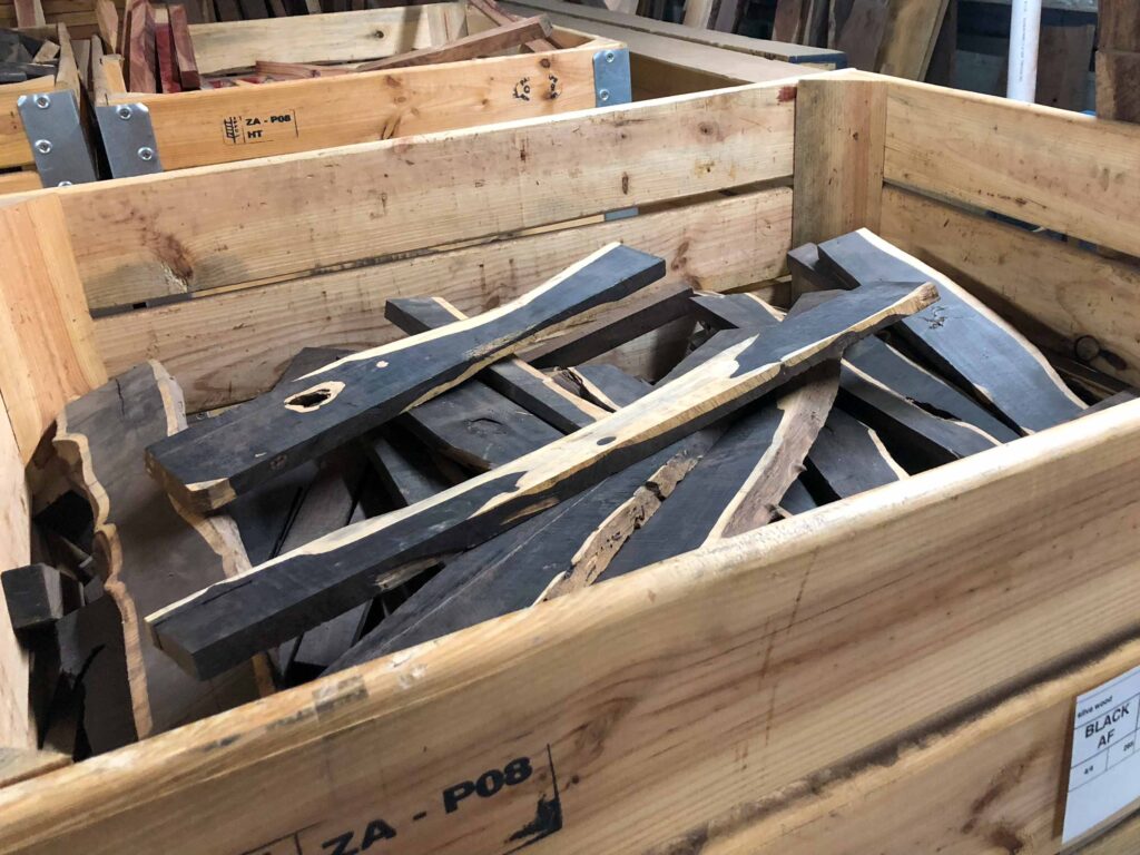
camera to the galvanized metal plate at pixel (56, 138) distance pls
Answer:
214.6 centimetres
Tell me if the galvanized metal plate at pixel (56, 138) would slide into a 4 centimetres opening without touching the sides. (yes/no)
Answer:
no
